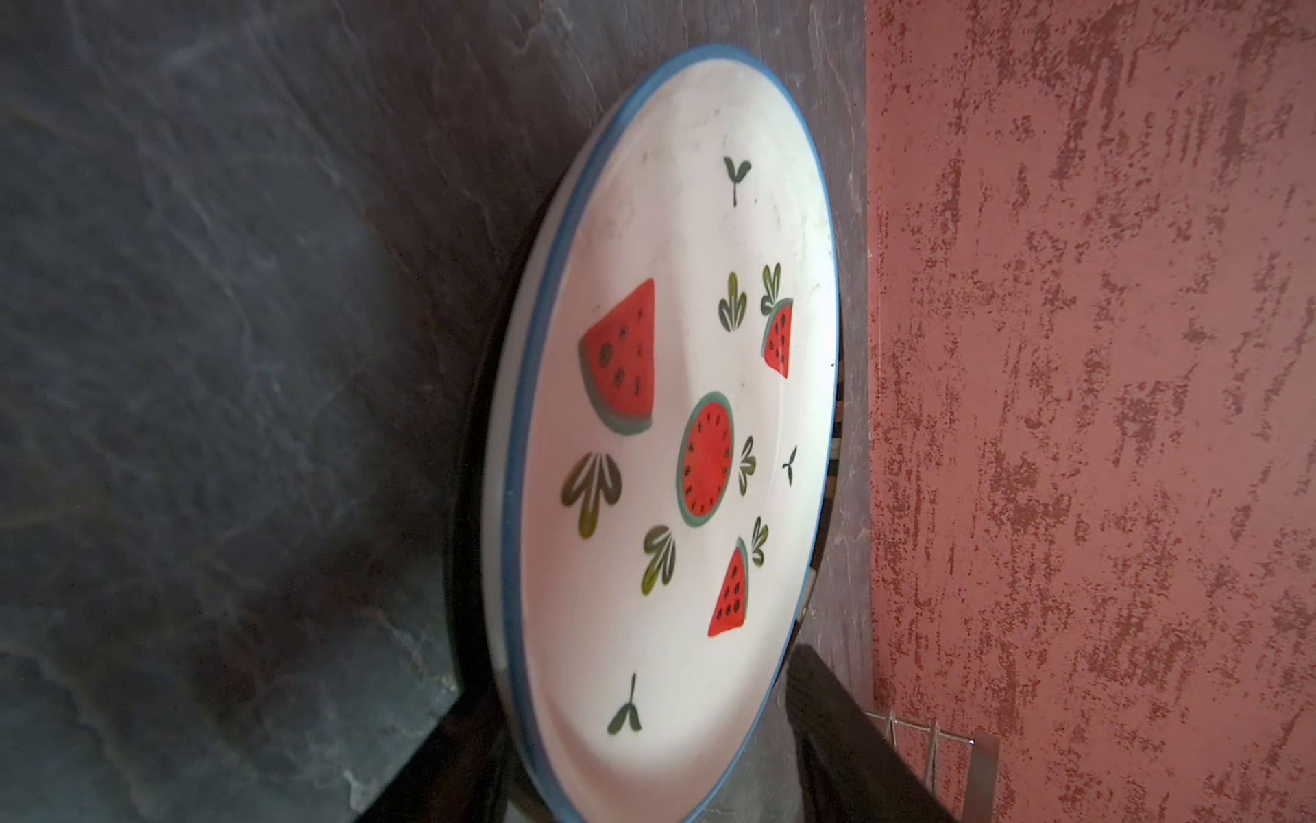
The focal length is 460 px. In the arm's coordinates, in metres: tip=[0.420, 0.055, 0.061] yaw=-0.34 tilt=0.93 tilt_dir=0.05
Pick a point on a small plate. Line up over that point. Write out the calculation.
Small plate: at (660, 444)
Spot straight below the gripper: (502, 592)
Error right in the image ≈ 0.042 m
Error up in the image ≈ 0.035 m
Image right, in the arm's axes = (cos(yaw), sin(yaw)) = (cos(-0.34), sin(-0.34)) = (0.943, -0.333)
Image up, in the arm's axes = (-sin(yaw), cos(yaw)) = (0.333, 0.943)
Move = error right * image right + error up * image up = 0.042 * (0.943, -0.333) + 0.035 * (0.333, 0.943) = (0.051, 0.019) m
New position = tip + move = (0.420, 0.055) + (0.051, 0.019) = (0.471, 0.074) m
Length of the move = sqrt(0.051^2 + 0.019^2) = 0.054 m
Lined up before moving (within 0.02 m)? 0.054 >= 0.02, so no
